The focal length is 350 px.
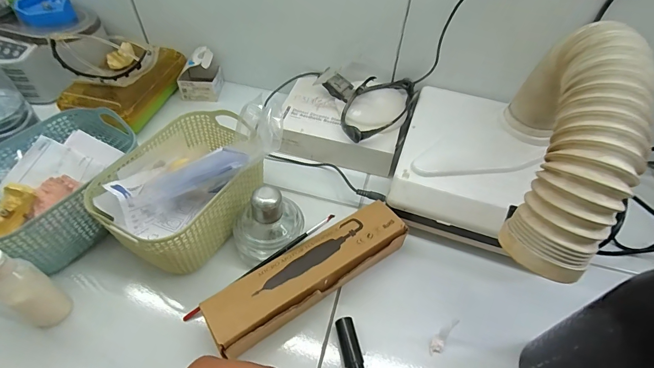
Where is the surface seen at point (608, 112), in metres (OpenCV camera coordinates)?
(0.190, -0.048, 0.236)

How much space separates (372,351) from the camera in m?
0.33

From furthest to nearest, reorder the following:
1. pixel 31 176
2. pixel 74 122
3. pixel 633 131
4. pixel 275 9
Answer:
pixel 275 9
pixel 74 122
pixel 31 176
pixel 633 131

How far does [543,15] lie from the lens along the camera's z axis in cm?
39.7

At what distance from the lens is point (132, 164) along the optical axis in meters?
0.37

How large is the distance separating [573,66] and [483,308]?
0.788 ft

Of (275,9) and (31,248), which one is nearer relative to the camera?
(31,248)

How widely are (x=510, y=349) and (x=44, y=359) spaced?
0.43 meters

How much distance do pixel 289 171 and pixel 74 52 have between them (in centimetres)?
33.7

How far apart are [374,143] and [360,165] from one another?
4.1 cm

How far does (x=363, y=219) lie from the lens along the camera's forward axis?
0.38m

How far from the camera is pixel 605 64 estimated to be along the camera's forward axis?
256 millimetres

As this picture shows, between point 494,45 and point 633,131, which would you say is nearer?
point 633,131

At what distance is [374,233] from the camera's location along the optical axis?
1.199 ft

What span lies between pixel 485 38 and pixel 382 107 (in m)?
0.15

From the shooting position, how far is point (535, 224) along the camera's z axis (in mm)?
259

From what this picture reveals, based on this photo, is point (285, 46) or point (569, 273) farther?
point (285, 46)

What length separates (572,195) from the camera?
23.9 centimetres

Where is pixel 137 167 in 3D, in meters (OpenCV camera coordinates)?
(-0.203, -0.017, 0.375)

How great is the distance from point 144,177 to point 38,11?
1.171 feet

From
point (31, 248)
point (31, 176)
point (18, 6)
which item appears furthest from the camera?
point (18, 6)

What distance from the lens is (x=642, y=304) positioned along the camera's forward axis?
0.22 m

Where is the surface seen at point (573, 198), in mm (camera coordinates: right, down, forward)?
(168, 10, 239)
